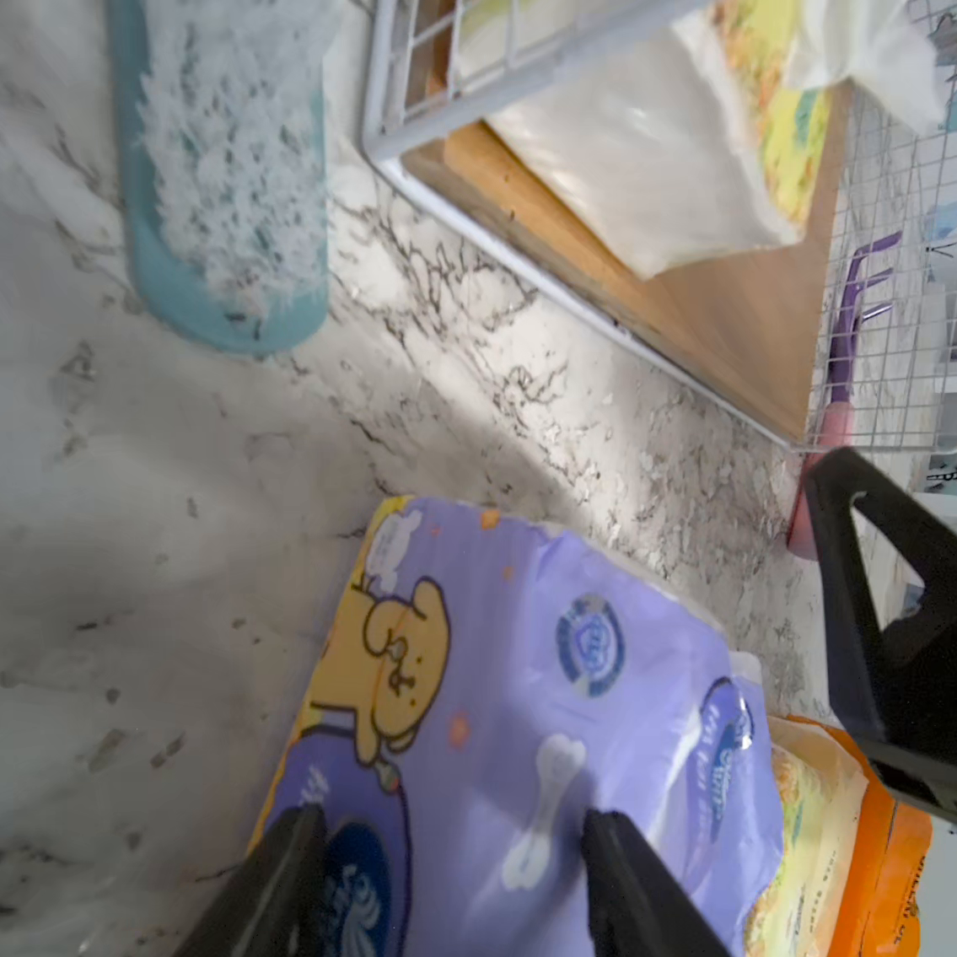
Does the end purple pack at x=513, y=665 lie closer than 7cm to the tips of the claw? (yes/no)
yes

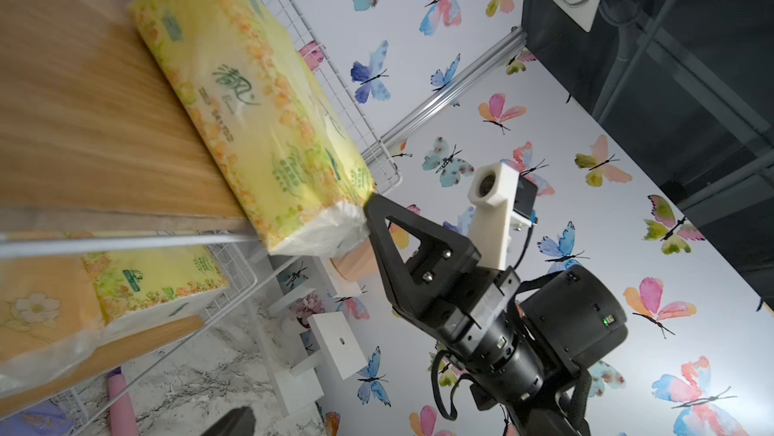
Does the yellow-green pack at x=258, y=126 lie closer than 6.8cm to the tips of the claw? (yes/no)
no

